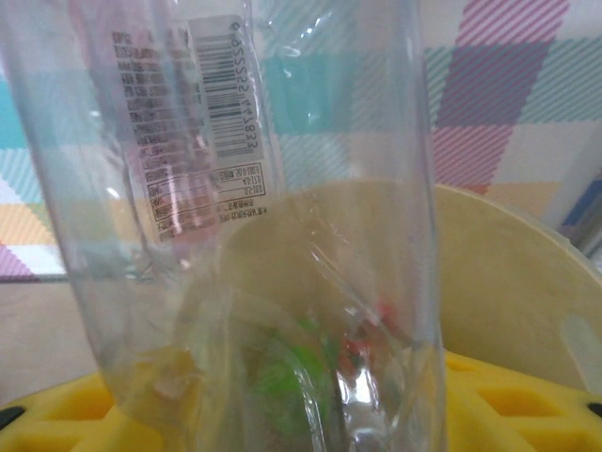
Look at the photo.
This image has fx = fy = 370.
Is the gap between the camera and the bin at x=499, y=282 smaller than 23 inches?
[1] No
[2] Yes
[2] Yes
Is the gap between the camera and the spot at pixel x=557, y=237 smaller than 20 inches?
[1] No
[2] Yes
[2] Yes
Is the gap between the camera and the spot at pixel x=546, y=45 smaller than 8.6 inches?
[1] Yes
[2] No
[2] No
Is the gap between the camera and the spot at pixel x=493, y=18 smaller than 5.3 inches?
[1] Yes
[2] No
[2] No
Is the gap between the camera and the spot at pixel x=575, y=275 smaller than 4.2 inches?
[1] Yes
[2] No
[2] No
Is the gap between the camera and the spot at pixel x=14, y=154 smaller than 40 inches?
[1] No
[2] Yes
[2] Yes
